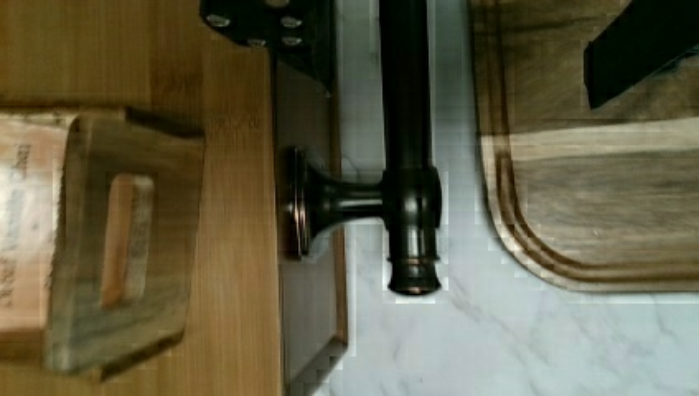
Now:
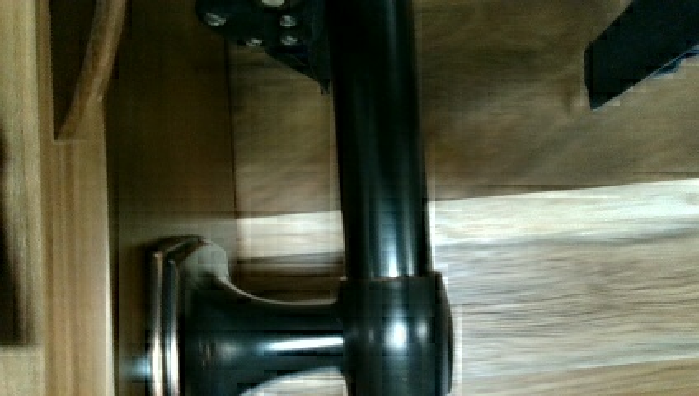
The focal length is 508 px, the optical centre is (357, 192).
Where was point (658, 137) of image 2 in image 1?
out of view
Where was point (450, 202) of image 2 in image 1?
[686, 120]
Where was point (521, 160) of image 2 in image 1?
out of view
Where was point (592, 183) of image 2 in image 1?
out of view
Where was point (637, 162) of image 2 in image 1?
out of view
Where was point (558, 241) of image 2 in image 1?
out of view
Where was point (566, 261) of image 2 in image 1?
out of view
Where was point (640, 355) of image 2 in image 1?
out of view
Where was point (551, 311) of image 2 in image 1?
out of view
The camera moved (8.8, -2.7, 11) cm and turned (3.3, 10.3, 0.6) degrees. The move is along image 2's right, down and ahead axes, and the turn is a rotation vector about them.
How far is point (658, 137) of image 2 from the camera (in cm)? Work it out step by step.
In image 1: out of view, so can't triangulate
Estimated depth ≈ 18.8 cm
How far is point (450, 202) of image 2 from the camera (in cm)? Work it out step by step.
In image 1: (686, 120)
Lens distortion: small
With the camera's turn undone = (686, 120) rotated by (-3.3, -10.3, -0.6) degrees = (567, 152)
Shift in x = 567 - 450 = 117 px
Pixels from centre = 567 - 357 = 210 px
Depth = (focal length · move right - pixels from centre · move ahead) / shift = (508 · 8.8 - 210 · 11) / 117 = (4470.4 - 2310) / 117 = 2160.4 / 117 = 18.5 cm
